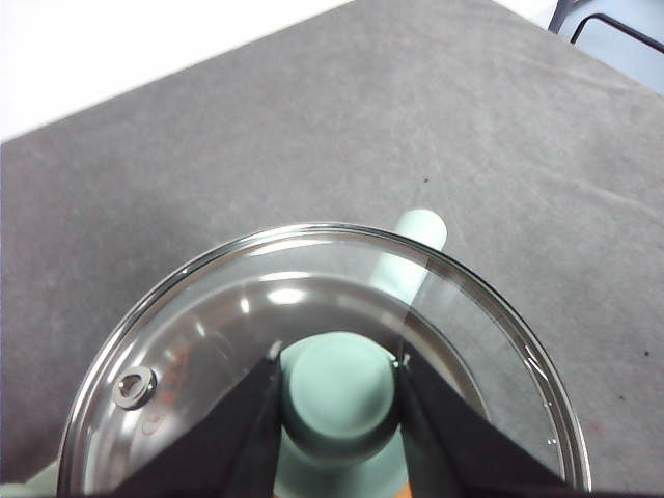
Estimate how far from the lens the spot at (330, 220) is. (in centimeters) Around 43.1 centimeters.
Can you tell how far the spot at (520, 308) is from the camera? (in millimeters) The depth is 402 millimeters.
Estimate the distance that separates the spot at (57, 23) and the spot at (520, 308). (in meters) Just about 0.469 meters.
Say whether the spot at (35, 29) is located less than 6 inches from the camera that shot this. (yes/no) no
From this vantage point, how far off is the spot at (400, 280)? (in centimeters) I'd estimate 18.4 centimeters.
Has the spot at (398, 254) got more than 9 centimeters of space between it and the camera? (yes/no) yes
